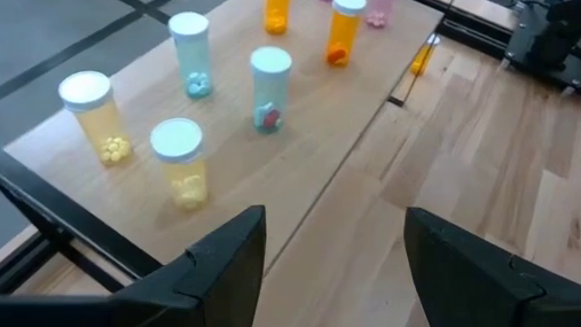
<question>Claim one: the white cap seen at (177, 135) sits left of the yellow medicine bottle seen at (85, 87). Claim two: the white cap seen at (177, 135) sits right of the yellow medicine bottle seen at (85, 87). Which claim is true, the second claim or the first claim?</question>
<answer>the second claim</answer>
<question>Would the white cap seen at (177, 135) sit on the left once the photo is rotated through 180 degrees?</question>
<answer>no</answer>
